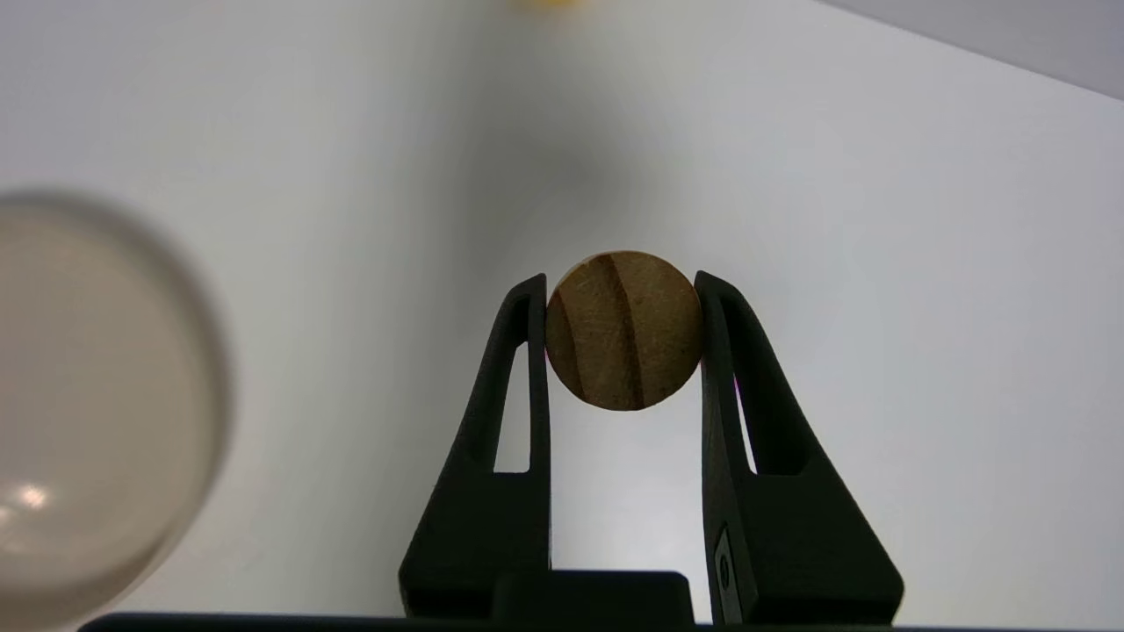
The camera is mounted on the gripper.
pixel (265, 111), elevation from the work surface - 0.0 cm
